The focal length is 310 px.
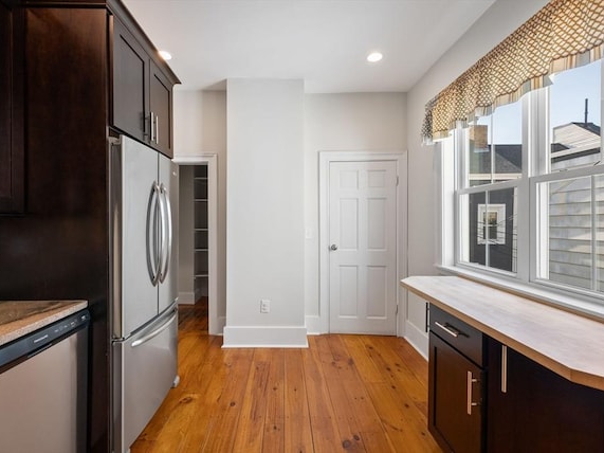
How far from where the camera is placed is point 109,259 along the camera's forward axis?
154cm

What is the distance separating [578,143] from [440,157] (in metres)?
1.19

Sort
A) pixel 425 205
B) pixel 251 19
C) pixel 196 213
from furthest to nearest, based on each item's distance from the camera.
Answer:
pixel 196 213, pixel 425 205, pixel 251 19

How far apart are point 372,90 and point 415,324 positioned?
2.60 m

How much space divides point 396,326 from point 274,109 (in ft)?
9.02

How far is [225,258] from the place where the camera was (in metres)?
3.43

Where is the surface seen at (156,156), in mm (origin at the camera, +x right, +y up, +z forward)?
(-953, 458, 1955)

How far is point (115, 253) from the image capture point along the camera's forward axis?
1.56 metres

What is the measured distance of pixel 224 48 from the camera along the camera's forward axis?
2.58 metres

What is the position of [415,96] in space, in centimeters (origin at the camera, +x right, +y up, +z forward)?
(121, 139, 334)

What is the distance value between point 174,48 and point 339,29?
138cm

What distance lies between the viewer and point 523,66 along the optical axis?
1698 millimetres

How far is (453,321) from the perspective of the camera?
1581mm

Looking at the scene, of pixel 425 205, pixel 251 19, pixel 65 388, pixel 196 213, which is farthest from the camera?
pixel 196 213

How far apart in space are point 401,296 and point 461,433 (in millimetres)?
2088

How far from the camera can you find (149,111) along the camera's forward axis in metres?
2.00

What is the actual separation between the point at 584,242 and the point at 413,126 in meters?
2.18

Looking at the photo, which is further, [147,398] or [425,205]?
[425,205]

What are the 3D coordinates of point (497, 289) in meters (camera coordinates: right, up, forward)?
(1.20, -0.39, 1.94)

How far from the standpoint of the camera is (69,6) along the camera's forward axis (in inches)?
59.8

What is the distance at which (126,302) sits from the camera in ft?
5.28

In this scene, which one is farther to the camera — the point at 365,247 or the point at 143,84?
the point at 365,247
